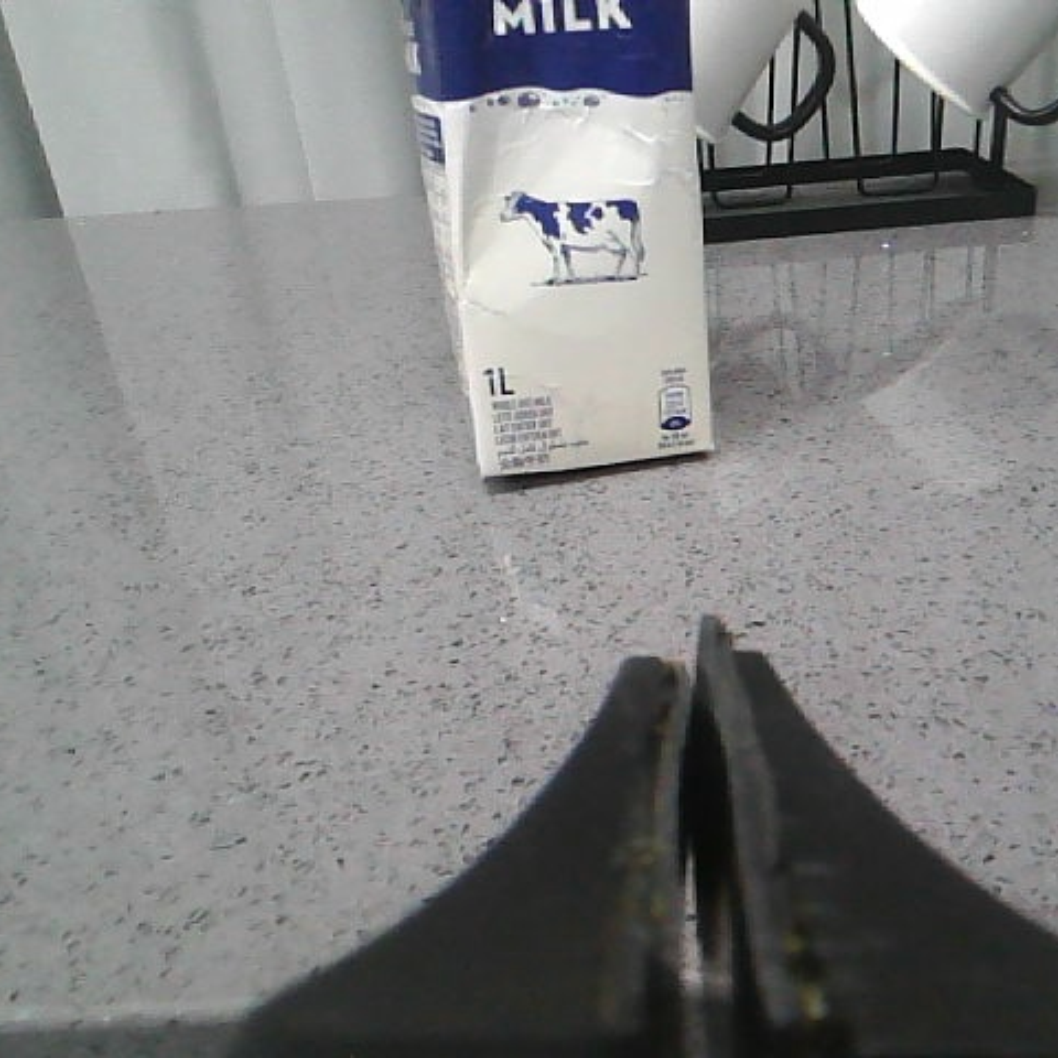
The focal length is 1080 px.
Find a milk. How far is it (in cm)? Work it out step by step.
Location: (556, 115)
Opposite edges: (434, 239), (698, 223)
Apparent span = sqrt((698 - 434)^2 + (239 - 223)^2) = 264 px
True span ≈ 7.5 cm
Distance = focal length * true span / apparent span = 1080 * 7.5 / 264 = 30.7 cm
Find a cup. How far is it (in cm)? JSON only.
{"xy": [966, 45], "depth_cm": 52.5}
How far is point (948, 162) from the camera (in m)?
0.69
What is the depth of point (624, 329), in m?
0.32
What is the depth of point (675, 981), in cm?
7.1
